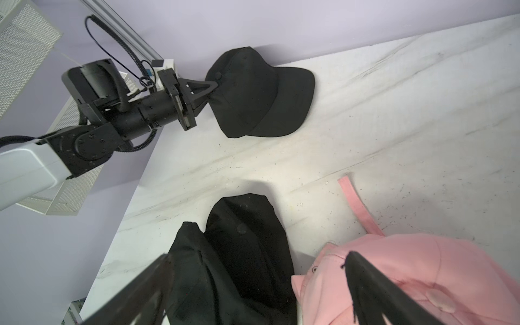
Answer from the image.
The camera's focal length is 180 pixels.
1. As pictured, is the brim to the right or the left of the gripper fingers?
right
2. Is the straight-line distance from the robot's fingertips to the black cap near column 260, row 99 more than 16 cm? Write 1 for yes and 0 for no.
1
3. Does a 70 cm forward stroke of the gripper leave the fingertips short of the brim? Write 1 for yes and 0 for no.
0
